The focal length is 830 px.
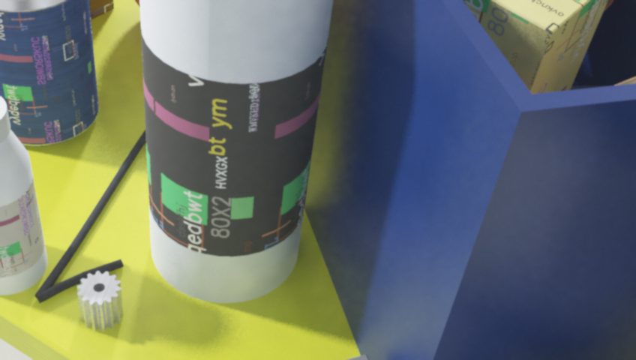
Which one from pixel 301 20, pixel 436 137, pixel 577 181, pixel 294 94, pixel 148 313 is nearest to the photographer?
pixel 577 181

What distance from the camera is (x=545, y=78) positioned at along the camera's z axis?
431mm

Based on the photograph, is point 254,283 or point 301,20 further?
point 254,283

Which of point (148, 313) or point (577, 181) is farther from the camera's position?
point (148, 313)

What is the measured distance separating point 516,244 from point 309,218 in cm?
22.3

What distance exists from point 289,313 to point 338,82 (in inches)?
5.28

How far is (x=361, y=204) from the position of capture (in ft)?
1.38

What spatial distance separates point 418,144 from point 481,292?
0.07 m

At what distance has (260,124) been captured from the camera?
14.99 inches

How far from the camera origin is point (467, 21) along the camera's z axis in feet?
0.97

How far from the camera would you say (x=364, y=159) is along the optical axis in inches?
16.00

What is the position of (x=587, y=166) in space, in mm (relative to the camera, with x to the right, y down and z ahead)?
(94, -5, 290)

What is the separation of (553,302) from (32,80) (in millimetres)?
332

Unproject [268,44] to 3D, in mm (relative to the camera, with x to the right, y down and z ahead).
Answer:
(-21, -57, 351)

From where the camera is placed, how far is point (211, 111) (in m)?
0.37

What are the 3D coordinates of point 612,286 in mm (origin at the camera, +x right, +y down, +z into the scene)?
(126, 45, 354)

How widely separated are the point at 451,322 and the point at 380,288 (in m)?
0.07

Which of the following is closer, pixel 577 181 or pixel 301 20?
pixel 577 181

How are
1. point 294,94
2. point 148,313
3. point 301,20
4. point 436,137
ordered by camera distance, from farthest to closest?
point 148,313 > point 294,94 > point 301,20 > point 436,137

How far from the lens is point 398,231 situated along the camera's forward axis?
37.4 centimetres

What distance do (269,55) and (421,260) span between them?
0.11m

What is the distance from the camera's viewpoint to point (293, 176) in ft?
1.38

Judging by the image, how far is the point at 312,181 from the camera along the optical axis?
0.50 metres
